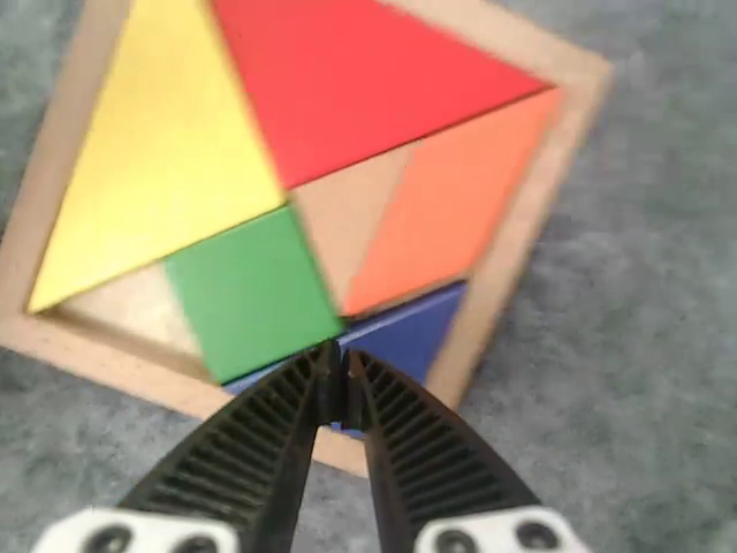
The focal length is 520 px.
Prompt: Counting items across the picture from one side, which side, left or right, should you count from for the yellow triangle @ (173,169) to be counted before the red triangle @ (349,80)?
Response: Left

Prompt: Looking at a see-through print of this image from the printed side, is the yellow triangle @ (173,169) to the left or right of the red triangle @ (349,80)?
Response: Left

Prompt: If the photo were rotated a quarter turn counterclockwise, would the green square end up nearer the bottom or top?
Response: Bottom

